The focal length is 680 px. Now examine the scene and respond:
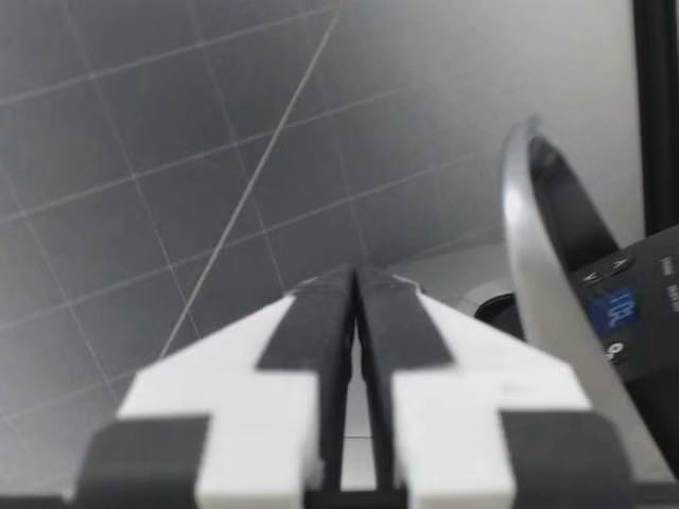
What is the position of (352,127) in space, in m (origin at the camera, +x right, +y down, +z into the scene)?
(-0.004, -0.064, 0.350)

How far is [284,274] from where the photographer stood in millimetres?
365

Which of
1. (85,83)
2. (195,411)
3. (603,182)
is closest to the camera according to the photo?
(195,411)

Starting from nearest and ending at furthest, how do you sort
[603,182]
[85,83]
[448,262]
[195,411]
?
[195,411]
[85,83]
[448,262]
[603,182]

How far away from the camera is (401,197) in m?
0.374

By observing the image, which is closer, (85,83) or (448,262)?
(85,83)

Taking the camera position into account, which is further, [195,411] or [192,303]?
[192,303]

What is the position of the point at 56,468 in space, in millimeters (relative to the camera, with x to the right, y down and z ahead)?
(-160, 115, 356)

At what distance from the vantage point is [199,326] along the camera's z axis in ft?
1.175

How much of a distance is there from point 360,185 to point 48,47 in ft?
0.528

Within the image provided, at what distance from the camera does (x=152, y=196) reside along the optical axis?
32.6cm

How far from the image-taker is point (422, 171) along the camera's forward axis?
14.72 inches

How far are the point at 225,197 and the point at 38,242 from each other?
8.9 centimetres

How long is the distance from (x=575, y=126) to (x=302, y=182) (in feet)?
0.555

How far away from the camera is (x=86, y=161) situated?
0.310 meters

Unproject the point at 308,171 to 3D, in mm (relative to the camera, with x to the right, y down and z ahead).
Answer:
(-27, -41, 350)

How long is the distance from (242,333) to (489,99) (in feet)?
1.049

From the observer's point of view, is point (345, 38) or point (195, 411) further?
point (345, 38)

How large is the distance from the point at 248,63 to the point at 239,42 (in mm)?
10

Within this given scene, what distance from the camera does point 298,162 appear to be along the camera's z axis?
1.135ft

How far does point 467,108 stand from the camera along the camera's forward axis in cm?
37.1

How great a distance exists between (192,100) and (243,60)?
1.19 inches

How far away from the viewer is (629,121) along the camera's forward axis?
414mm
